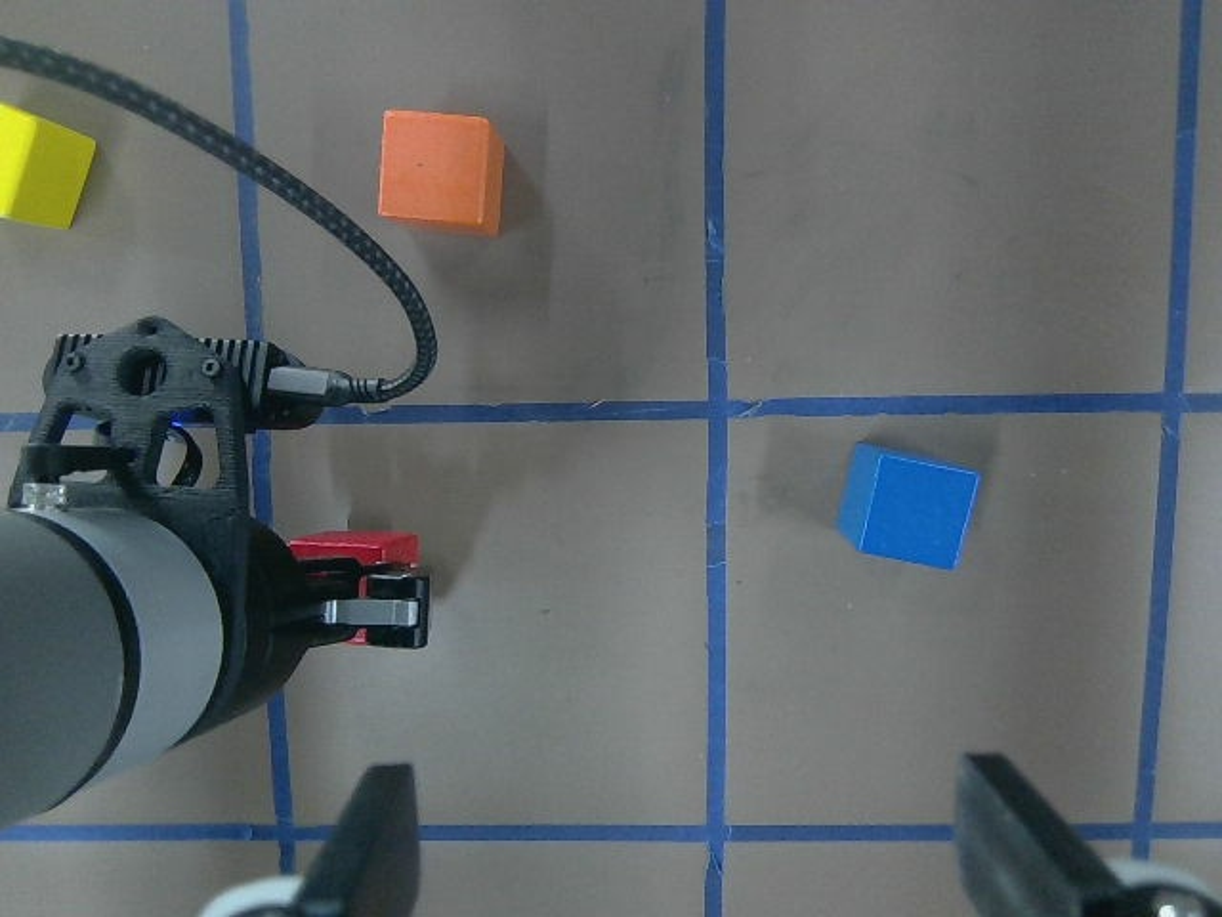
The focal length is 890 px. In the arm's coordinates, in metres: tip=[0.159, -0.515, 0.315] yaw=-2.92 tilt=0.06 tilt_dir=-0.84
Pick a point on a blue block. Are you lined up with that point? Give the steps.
Blue block: at (905, 511)
Going straight down, the gripper lands at: (656, 530)
Gap right in the image ≈ 0.118 m
Gap up in the image ≈ 0.014 m
Image right, in the arm's axes = (cos(yaw), sin(yaw)) = (cos(-2.92), sin(-2.92)) = (-0.976, -0.220)
Image up, in the arm's axes = (-sin(yaw), cos(yaw)) = (0.220, -0.976)
Move = gap right · image right + gap up · image up = 0.118 · (-0.976, -0.220) + 0.014 · (0.220, -0.976) = (-0.112, -0.040) m
Target = tip + move = (0.159, -0.515) + (-0.112, -0.040) = (0.047, -0.555) m
Length of the move = √((-0.112)² + (-0.040)²) = 0.119 m
Lined up (within 0.02 m)? 0.119 ≥ 0.02, so no
